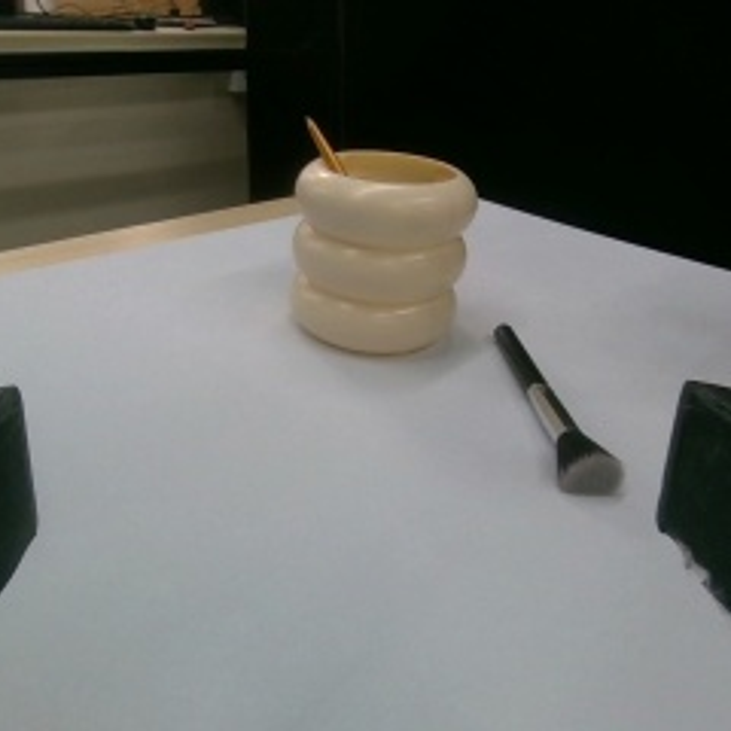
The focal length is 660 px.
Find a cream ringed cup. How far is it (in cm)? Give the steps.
Location: (385, 254)
Endpoints: (295, 228), (465, 264)
Apparent size = sqrt((465 - 295)^2 + (264 - 228)^2) = 174 px
Actual size ≈ 9.7 cm
Distance = focal length * actual size / apparent size = 660 * 9.7 / 174 = 36.8 cm
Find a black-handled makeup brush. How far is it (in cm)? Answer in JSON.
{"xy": [549, 409], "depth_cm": 32.1}
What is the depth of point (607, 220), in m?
0.997
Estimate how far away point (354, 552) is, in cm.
24.7
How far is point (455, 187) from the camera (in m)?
0.346
